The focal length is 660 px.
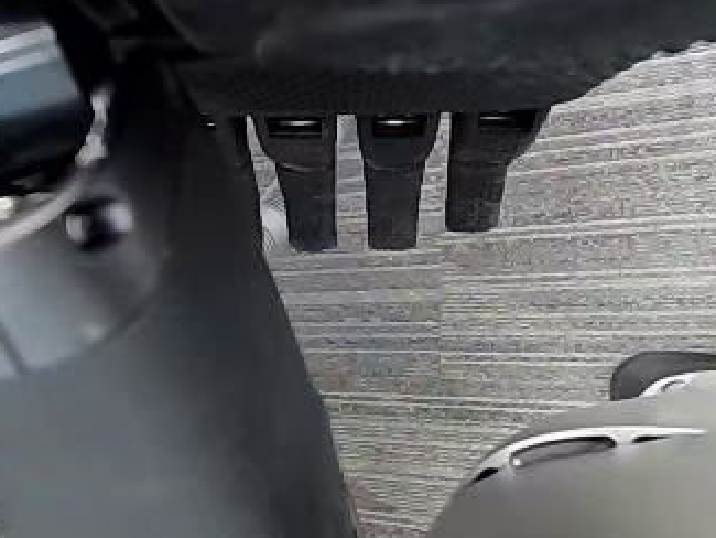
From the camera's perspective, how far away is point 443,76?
0.079m

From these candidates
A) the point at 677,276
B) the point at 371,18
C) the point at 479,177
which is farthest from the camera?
the point at 677,276

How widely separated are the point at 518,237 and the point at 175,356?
0.621 metres

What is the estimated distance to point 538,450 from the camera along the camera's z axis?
0.330 feet

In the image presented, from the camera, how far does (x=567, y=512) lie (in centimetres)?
8.5

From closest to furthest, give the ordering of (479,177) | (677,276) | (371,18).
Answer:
(371,18) → (479,177) → (677,276)

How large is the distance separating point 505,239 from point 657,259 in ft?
0.454

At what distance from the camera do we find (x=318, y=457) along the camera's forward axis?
0.268 feet

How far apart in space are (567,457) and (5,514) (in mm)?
72

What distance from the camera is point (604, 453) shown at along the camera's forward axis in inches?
3.80

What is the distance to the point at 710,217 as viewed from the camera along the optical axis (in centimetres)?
59.0

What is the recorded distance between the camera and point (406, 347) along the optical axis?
0.694 metres

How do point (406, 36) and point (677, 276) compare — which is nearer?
point (406, 36)

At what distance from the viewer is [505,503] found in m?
0.091

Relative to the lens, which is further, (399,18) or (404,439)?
(404,439)

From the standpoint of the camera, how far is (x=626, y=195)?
24.44 inches

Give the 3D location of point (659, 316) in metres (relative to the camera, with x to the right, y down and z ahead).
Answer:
(0.271, 0.043, 0.599)

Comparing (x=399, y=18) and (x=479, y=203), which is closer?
(x=399, y=18)

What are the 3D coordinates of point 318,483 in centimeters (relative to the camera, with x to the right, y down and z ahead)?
(-0.5, 2.7, 8.1)

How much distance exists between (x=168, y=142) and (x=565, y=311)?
61.0cm

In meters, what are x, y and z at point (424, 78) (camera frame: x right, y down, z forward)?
(0.008, -0.022, 0.079)
